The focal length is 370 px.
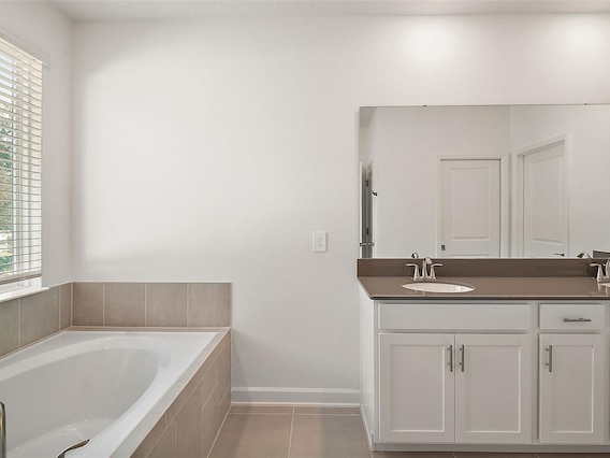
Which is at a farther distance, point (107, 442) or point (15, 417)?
point (15, 417)

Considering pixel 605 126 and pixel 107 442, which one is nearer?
pixel 107 442

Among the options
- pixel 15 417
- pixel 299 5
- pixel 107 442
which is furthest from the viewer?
pixel 299 5

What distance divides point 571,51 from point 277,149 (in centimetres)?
192

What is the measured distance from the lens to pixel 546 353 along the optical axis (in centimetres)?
177

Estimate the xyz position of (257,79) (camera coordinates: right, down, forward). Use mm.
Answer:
(-299, -939, 2352)

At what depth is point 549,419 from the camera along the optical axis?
177cm

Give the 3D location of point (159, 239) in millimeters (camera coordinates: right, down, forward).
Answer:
(-924, 65, 2389)

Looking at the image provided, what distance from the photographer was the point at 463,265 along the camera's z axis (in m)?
2.30

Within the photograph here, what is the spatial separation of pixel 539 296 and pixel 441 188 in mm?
820

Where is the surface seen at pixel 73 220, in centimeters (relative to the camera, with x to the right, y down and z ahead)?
(-147, -5, 240)

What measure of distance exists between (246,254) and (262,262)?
0.12 m

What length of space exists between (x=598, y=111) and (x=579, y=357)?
4.95ft

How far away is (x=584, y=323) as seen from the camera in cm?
177

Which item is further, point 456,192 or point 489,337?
point 456,192

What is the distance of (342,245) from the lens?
236cm

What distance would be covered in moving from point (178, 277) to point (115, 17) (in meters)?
1.68

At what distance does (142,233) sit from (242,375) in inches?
43.4

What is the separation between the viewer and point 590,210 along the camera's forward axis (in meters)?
2.27

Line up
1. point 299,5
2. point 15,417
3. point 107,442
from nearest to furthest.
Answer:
point 107,442, point 15,417, point 299,5

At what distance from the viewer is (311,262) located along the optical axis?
7.78 feet

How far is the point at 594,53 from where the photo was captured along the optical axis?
2299 mm

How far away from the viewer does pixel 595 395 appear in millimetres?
1763
